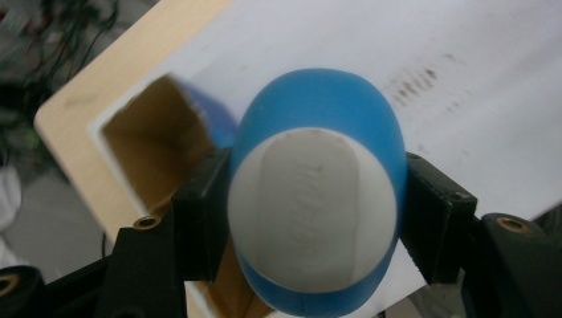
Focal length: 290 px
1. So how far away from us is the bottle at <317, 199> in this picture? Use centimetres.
6.7 cm
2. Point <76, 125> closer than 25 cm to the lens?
no
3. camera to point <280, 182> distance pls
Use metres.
0.068 m
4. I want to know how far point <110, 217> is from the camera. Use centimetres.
48.1 cm
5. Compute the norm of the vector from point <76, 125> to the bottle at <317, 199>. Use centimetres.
55.0 cm
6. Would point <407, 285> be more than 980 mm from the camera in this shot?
no
